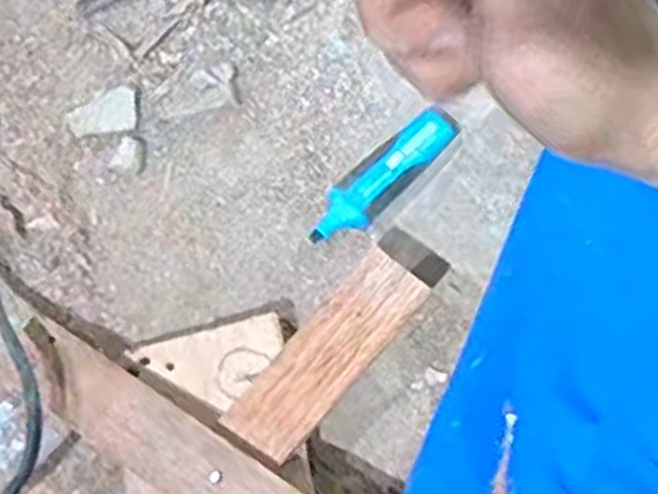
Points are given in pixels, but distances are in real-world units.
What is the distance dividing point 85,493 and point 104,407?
51 millimetres

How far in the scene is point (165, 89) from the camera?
50.3cm

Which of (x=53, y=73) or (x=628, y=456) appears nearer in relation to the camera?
(x=628, y=456)

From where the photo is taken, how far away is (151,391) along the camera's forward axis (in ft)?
1.413

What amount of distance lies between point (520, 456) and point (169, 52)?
0.949 ft

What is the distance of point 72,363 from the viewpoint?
440mm

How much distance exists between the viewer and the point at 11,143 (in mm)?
490

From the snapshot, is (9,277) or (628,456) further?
(9,277)

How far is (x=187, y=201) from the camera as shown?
493 millimetres

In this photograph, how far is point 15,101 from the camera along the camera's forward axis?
499mm

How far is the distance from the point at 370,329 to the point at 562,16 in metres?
0.243

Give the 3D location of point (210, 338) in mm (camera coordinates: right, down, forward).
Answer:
(-60, 46, 455)

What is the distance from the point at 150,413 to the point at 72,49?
0.722 feet

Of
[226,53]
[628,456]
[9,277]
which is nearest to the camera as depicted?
[628,456]

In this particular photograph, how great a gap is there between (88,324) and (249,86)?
160mm

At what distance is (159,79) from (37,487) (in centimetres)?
22.8

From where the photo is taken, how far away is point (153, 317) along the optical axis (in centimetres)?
47.3

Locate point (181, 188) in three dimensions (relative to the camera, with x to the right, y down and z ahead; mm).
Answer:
(-82, -32, 494)

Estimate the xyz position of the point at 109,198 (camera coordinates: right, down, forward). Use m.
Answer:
(-0.120, -0.026, 0.487)

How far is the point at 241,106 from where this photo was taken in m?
0.506

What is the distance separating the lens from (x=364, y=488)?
458 millimetres

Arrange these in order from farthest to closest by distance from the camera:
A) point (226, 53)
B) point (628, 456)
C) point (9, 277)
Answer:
point (226, 53), point (9, 277), point (628, 456)

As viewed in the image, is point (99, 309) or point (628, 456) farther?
point (99, 309)
